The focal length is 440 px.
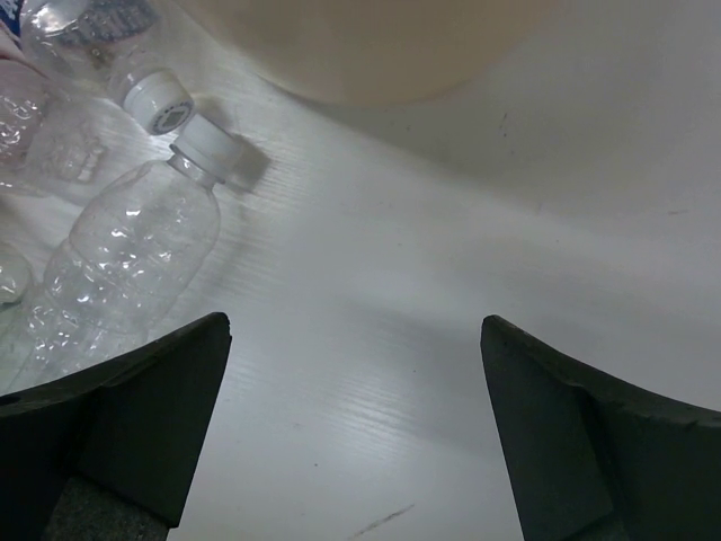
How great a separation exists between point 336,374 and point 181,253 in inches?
4.65

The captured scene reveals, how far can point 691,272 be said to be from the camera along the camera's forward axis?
27.4cm

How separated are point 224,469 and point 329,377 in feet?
0.30

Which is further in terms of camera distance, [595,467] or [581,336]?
[581,336]

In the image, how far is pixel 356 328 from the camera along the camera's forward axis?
0.901 ft

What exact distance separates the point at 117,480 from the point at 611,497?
8.9cm

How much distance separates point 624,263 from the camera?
27.3cm

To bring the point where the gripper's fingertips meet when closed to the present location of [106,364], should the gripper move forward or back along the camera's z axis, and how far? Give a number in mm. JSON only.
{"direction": "back", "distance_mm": 52}

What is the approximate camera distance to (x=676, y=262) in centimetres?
27.3

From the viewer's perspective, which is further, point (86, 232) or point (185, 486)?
point (86, 232)

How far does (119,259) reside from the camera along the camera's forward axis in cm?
23.8

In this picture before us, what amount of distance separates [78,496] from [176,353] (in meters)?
0.04

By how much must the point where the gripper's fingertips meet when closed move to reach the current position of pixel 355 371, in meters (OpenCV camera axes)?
(-0.004, 0.046, 0.129)

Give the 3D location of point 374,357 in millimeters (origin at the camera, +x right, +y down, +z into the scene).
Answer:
(2, 57, 277)

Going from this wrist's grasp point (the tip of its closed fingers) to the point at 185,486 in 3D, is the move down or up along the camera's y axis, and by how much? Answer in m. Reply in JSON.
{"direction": "down", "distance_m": 0.039}

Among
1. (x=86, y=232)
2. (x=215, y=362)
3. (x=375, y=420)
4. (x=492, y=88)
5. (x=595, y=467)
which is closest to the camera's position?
(x=595, y=467)

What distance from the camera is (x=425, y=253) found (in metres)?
0.27

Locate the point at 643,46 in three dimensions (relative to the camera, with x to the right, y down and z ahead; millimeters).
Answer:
(161, -130, 258)

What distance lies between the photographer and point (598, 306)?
0.28 metres

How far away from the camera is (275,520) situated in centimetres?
29.0

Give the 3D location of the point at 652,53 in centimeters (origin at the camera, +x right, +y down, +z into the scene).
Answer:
(16.7, -12.6, 25.8)

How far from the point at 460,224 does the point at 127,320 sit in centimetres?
21.1

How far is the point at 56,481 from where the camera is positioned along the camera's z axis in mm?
69

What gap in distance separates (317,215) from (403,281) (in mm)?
66

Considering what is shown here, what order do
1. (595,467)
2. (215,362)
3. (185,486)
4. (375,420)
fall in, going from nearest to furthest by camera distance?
(595,467) → (185,486) → (215,362) → (375,420)

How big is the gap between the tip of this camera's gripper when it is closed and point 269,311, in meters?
0.14
